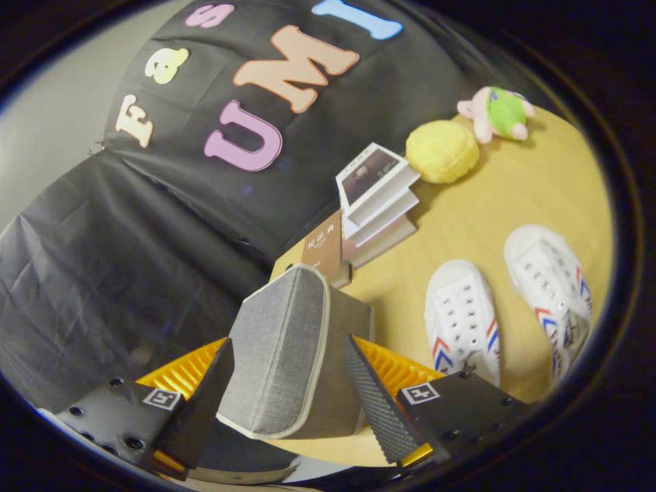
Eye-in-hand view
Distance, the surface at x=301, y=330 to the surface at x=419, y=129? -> It's about 528 mm.
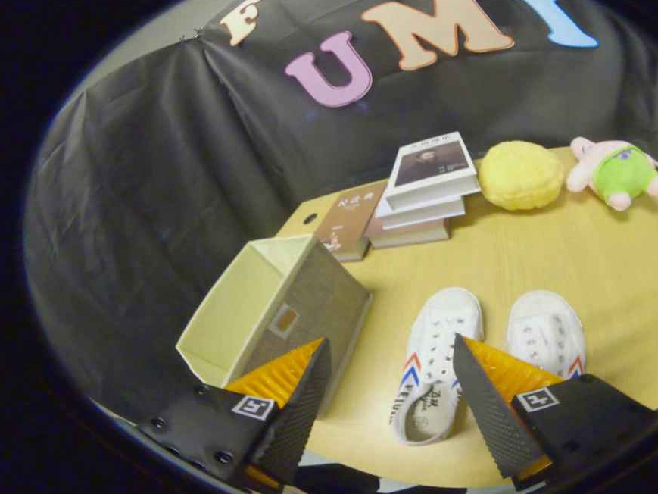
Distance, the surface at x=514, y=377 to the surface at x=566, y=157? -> It's about 651 mm.
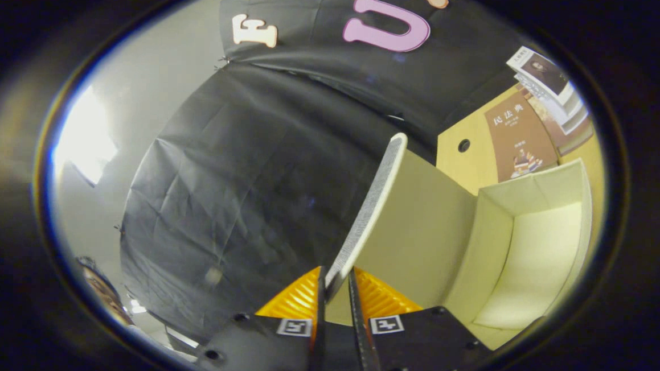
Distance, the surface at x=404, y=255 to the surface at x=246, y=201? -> It's about 585 mm.
